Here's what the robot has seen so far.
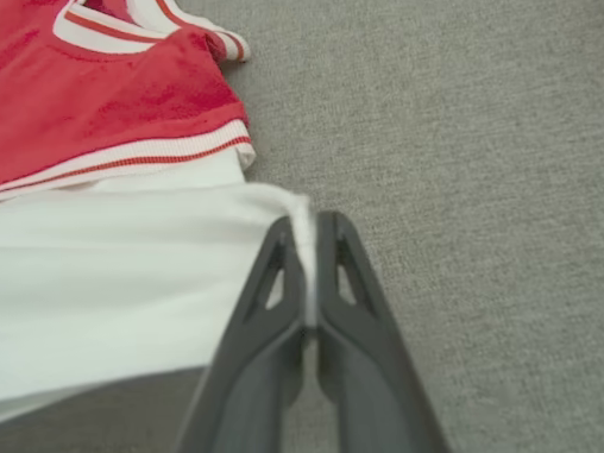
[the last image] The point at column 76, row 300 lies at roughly 5.8 in from the camera.
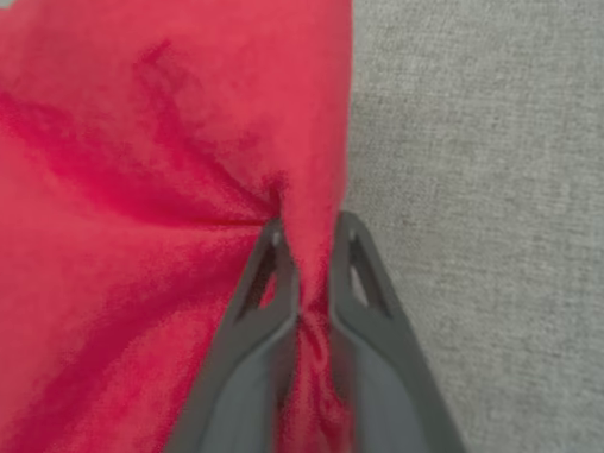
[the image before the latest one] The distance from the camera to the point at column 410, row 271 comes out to 6.3 in.
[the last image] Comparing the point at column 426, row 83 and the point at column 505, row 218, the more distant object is the point at column 426, row 83.
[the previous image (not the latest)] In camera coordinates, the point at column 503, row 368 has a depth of 5.5 in.
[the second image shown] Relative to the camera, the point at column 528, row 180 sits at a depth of 5.5 in.
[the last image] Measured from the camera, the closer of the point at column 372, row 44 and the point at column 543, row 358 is the point at column 543, row 358.
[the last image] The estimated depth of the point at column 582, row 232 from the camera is 5.1 in.
